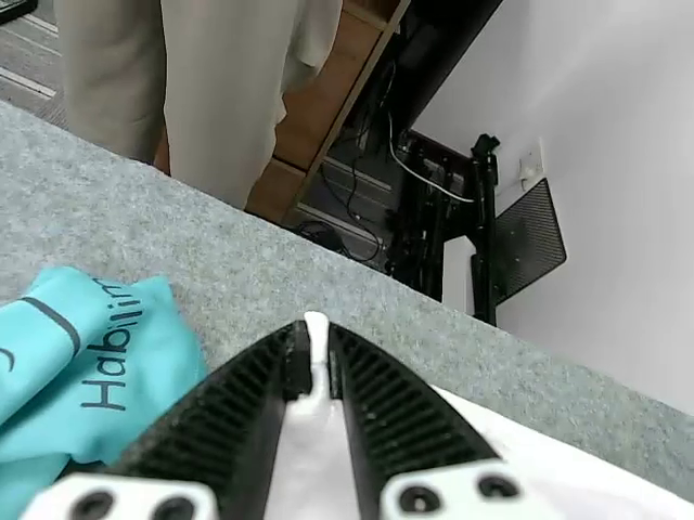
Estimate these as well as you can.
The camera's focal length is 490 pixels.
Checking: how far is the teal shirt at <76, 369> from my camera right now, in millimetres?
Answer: About 214 mm
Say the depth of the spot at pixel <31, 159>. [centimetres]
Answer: About 32.5 cm
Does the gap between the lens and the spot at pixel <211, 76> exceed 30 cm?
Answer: Yes
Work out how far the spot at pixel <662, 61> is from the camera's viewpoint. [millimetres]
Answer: About 807 mm
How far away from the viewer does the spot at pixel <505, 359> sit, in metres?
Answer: About 0.360 m
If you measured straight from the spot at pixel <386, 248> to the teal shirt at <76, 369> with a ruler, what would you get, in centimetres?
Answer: About 97.4 cm
